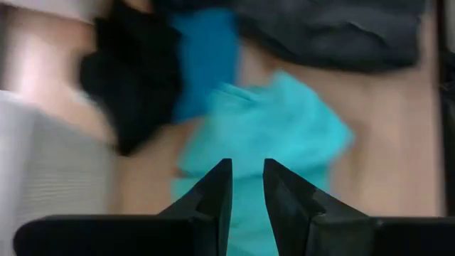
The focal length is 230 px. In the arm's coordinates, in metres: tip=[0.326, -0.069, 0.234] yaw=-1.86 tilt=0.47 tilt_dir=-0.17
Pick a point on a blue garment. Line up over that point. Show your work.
Blue garment: pixel (206, 25)
Going straight down, the gripper lands at: (247, 162)
Gap right in the picture ≈ -0.061 m
Gap up in the picture ≈ 0.213 m
Picture right, in the arm's axes = (cos(yaw), sin(yaw)) = (cos(-1.86), sin(-1.86)) = (-0.285, -0.958)
Picture up, in the arm's axes = (-sin(yaw), cos(yaw)) = (0.958, -0.285)
Move = gap right · picture right + gap up · picture up = -0.061 · (-0.285, -0.958) + 0.213 · (0.958, -0.285) = (0.221, -0.002) m
Goal = tip + move = (0.326, -0.069) + (0.221, -0.002) = (0.547, -0.071) m
Distance to move = √(0.221² + (-0.002)²) = 0.221 m
Lined up to begin with (within 0.02 m)? 0.221 ≥ 0.02, so no
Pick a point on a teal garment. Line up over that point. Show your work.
Teal garment: pixel (272, 121)
Going straight down, the gripper lands at: (247, 162)
Gap right in the picture ≈ 0.036 m
Gap up in the picture ≈ 0.055 m
Picture right, in the arm's axes = (cos(yaw), sin(yaw)) = (cos(-1.86), sin(-1.86)) = (-0.285, -0.958)
Picture up, in the arm's axes = (-sin(yaw), cos(yaw)) = (0.958, -0.285)
Move = gap right · picture right + gap up · picture up = 0.036 · (-0.285, -0.958) + 0.055 · (0.958, -0.285) = (0.042, -0.050) m
Goal = tip + move = (0.326, -0.069) + (0.042, -0.050) = (0.368, -0.119) m
Distance to move = √(0.042² + (-0.050)²) = 0.065 m
Lined up to begin with (within 0.02 m)? 0.065 ≥ 0.02, so no
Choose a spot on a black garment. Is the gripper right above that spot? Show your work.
Black garment: pixel (130, 72)
Going straight down, the gripper lands at: (247, 162)
Gap right in the picture ≈ -0.156 m
Gap up in the picture ≈ 0.122 m
Picture right, in the arm's axes = (cos(yaw), sin(yaw)) = (cos(-1.86), sin(-1.86)) = (-0.285, -0.958)
Picture up, in the arm's axes = (-sin(yaw), cos(yaw)) = (0.958, -0.285)
Move = gap right · picture right + gap up · picture up = -0.156 · (-0.285, -0.958) + 0.122 · (0.958, -0.285) = (0.161, 0.115) m
Goal = tip + move = (0.326, -0.069) + (0.161, 0.115) = (0.487, 0.046) m
Distance to move = √(0.161² + 0.115²) = 0.198 m
Lined up (within 0.02 m)? 0.198 ≥ 0.02, so no
